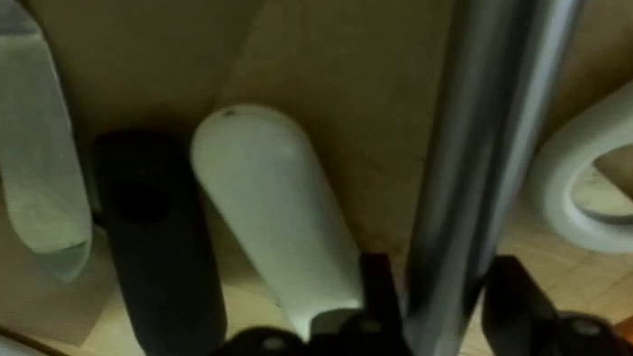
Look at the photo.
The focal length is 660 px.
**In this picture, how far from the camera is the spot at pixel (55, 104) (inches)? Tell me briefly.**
Depth: 6.0 in.

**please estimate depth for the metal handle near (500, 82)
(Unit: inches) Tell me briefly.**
Around 4.8 in.

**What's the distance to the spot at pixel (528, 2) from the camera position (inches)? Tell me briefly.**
Looks like 4.5 in.

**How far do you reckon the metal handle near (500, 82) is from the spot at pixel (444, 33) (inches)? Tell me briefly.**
Estimated: 0.8 in.

